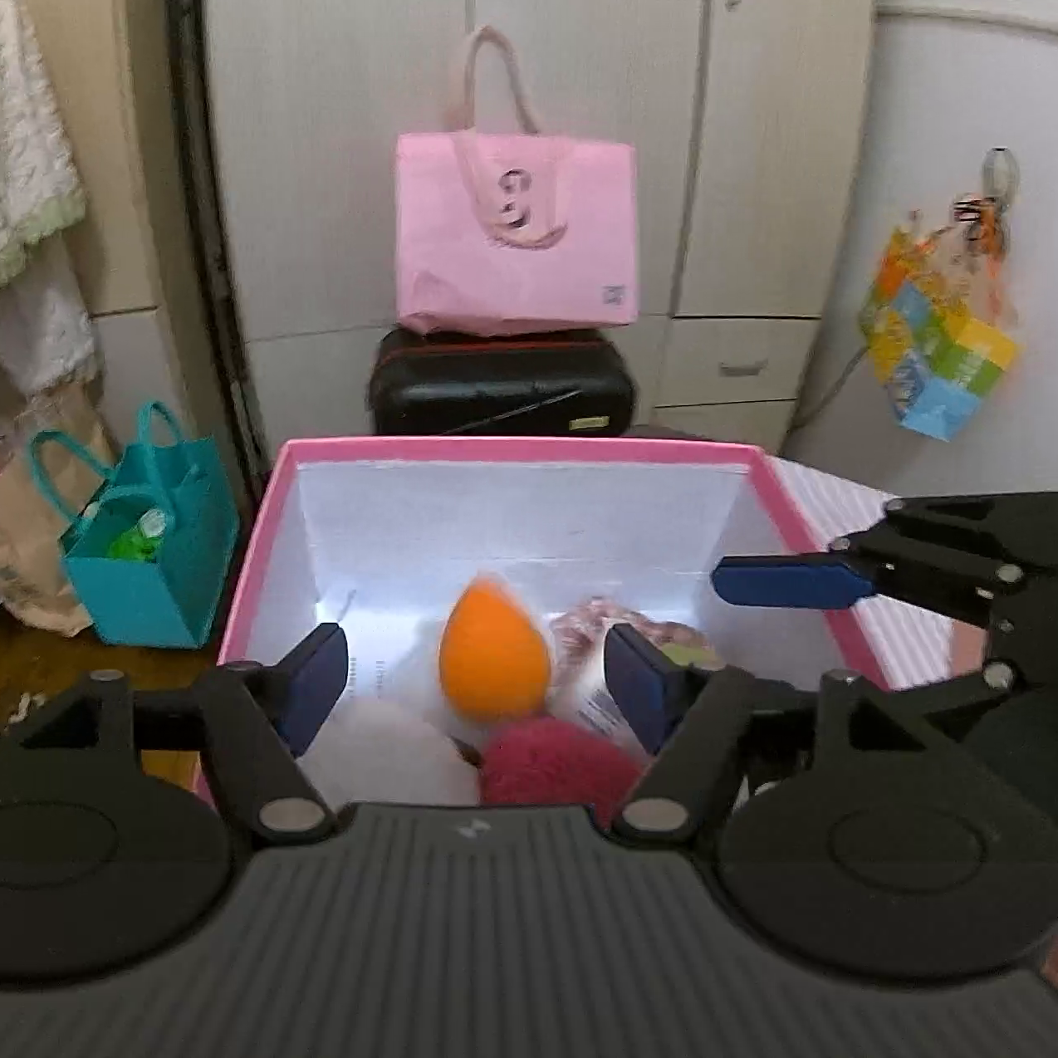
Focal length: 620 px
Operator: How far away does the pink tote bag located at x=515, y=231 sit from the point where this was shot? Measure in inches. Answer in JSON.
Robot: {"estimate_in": 29.4}
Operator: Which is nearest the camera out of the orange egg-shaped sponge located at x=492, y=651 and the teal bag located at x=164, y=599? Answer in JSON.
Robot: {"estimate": "orange egg-shaped sponge"}
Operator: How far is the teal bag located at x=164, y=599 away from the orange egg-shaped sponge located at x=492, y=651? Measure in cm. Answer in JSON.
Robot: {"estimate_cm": 70.0}
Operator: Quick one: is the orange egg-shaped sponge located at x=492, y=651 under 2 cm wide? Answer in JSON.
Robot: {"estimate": false}
